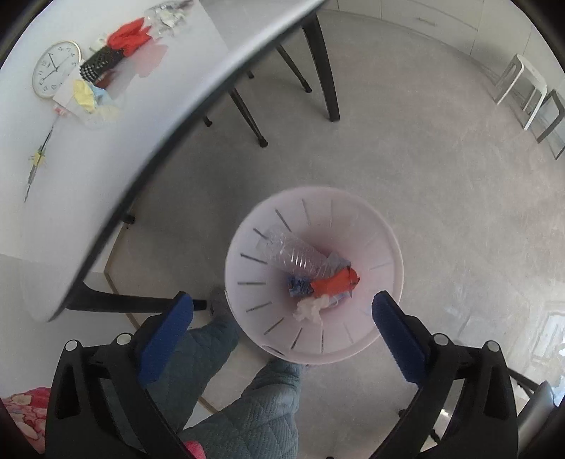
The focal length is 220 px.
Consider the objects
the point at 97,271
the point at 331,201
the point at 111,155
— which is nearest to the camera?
the point at 111,155

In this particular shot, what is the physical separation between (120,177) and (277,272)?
1.225 feet

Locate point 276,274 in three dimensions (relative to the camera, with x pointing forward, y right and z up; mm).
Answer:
(447, -11, -89)

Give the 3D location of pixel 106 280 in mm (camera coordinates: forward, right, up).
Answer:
(1064, -1150, -318)

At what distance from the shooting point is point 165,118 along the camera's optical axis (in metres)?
0.107

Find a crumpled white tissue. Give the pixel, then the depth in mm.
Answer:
(311,309), 422 mm

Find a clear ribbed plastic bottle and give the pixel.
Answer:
[300, 256]

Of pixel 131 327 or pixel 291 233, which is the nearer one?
pixel 291 233

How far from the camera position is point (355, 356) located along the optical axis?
2.263 ft

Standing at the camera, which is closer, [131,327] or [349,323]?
[349,323]

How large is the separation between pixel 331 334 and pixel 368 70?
1315 mm

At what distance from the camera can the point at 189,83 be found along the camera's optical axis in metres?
0.110

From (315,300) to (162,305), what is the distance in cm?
48.5

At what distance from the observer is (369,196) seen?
2.620 ft

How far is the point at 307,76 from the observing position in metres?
1.014

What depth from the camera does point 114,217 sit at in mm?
115

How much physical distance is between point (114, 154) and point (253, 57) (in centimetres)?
12.2

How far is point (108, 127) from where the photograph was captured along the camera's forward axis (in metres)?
0.136

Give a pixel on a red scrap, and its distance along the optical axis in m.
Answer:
[334, 284], 0.428 m

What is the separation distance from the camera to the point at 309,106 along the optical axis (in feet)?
3.152
